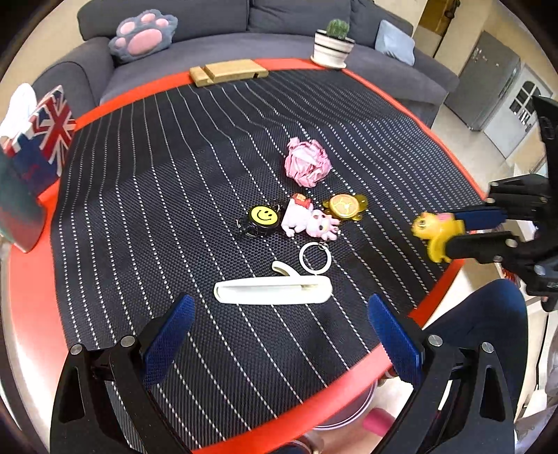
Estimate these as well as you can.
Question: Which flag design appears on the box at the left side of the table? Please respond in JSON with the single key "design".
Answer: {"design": "Union Jack"}

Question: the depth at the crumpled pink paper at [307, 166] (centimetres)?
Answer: 16.8 centimetres

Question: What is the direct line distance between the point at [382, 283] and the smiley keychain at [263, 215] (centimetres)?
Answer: 10.8 centimetres

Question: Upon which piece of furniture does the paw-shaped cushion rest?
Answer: On the grey sofa

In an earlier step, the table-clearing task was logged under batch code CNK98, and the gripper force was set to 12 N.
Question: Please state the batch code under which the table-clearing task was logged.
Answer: CNK98

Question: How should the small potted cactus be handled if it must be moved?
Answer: It should be held by its pot so that the plant and its spines are not touched.

